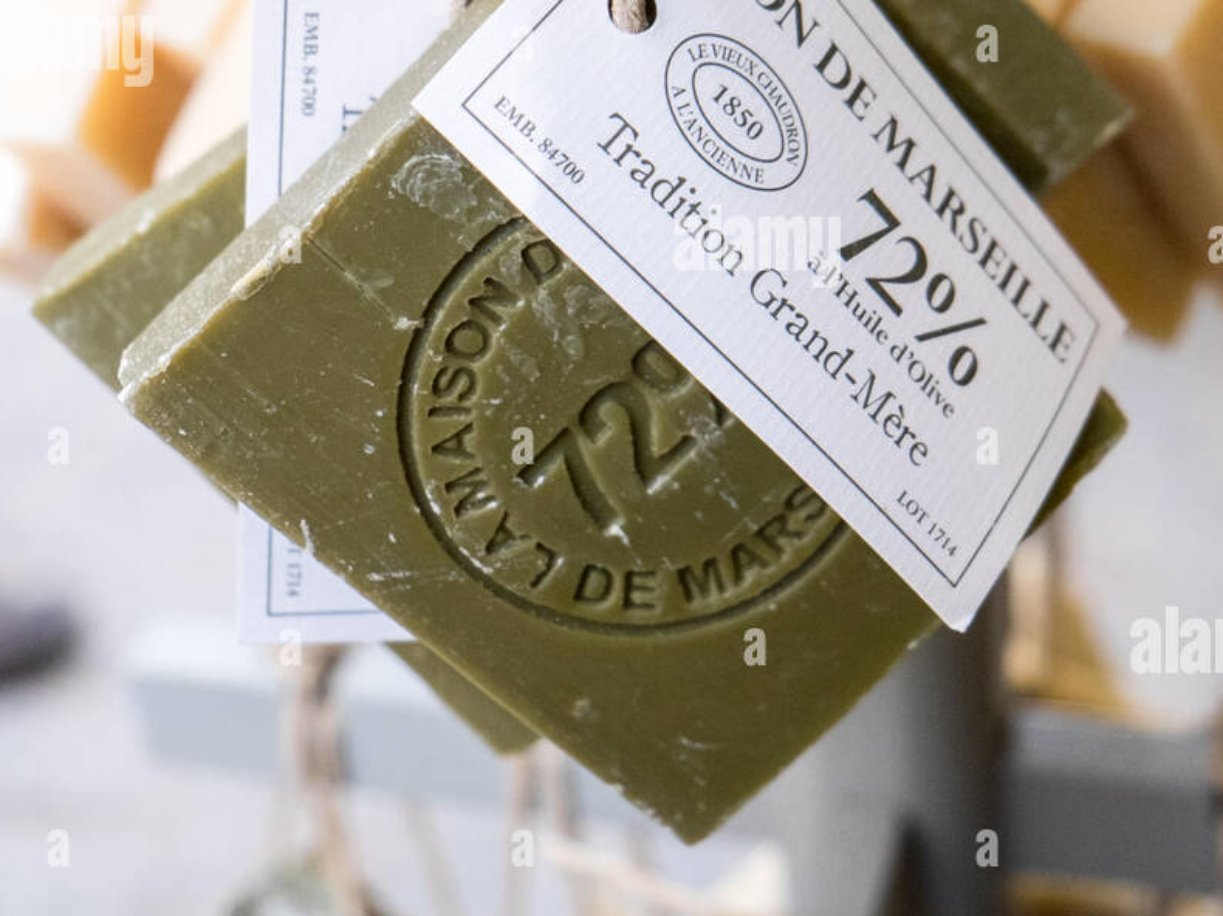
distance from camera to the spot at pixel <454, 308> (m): 0.294
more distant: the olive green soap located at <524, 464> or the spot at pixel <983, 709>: spot at pixel <983, 709>
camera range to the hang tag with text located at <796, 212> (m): 0.299
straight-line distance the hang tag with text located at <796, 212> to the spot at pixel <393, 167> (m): 0.050
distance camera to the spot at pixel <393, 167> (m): 0.288
